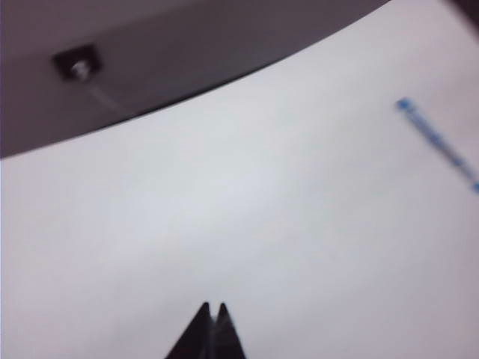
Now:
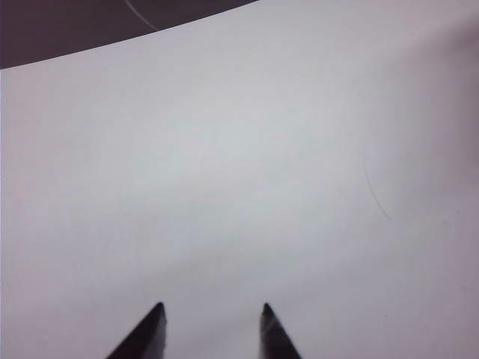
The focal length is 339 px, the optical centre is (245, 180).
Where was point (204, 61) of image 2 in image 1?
[173, 140]
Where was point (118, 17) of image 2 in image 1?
[100, 111]
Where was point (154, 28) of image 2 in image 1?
[130, 118]
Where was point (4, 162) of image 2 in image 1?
out of view
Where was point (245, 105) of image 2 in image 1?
[210, 172]
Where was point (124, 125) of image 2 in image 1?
[107, 198]
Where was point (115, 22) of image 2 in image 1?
[97, 116]
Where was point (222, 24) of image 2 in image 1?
[186, 110]
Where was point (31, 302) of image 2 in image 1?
out of view
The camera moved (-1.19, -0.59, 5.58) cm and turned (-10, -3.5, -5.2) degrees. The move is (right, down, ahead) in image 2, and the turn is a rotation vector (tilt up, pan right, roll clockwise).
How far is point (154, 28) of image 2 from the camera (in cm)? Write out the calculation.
Same point in image 1: (130, 118)
Lens distortion: small
Corrected for the turn = (130, 118) rotated by (10, 3.5, 5.2) degrees = (156, 46)
Shift in y = 46 - 28 = 18 px
Pixels from centre = 46 - 180 = -134 px
Depth = (focal length · move down - pixels from centre · move ahead) / shift = (339 · (-0.59) - (-134) · 5.58) / 18 = (-200.01 - (-747.72)) / 18 = 547.71 / 18 = 30.4 cm
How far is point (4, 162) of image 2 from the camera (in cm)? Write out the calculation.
Same point in image 1: out of view, so can't triangulate
Depth ≈ 28.5 cm
